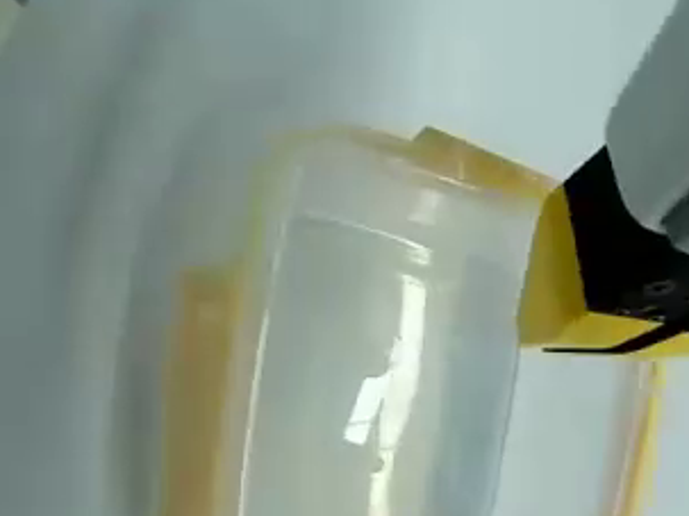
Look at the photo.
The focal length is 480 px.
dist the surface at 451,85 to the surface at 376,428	15.5 cm
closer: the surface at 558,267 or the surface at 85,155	the surface at 558,267
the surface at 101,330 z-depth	16.0 cm
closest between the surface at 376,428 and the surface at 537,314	the surface at 537,314
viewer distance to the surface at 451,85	21.0 cm
